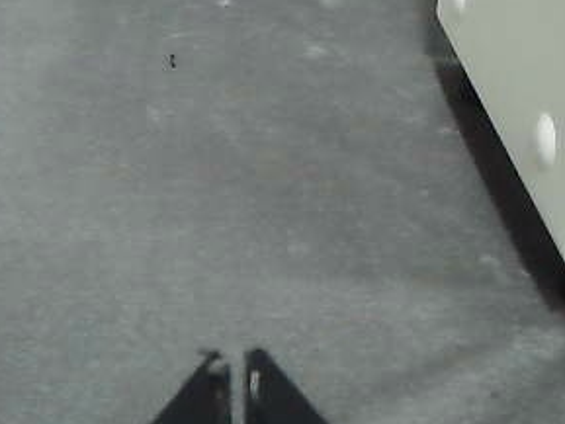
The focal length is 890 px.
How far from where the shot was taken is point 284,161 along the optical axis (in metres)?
0.386

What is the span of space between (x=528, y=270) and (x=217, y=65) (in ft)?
0.672

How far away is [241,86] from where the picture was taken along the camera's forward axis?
44.2cm

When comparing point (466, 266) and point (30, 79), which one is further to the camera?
point (30, 79)

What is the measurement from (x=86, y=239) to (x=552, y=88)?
17.5 centimetres

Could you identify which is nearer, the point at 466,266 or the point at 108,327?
the point at 108,327

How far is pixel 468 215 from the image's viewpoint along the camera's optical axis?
358 millimetres

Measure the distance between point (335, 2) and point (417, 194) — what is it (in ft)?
0.668

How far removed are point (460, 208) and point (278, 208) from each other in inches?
2.89

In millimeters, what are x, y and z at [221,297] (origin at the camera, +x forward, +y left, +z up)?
(312, 21, -30)

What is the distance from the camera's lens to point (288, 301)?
1.023 ft

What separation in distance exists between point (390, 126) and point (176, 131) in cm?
9.9

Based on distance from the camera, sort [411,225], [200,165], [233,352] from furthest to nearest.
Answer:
[200,165], [411,225], [233,352]

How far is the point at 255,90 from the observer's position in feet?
1.438

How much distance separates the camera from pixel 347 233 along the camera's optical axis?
0.345m

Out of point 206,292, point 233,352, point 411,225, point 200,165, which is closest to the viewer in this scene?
point 233,352

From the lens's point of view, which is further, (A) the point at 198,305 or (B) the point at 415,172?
(B) the point at 415,172

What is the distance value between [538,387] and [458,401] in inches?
1.05

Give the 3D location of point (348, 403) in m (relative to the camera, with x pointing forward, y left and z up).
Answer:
(0.276, -0.020, -0.058)

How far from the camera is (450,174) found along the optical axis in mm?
382

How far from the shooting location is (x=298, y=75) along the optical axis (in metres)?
0.454

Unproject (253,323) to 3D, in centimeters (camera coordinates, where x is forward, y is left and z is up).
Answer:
(30.3, 1.0, -3.8)

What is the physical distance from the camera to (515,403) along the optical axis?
0.915ft
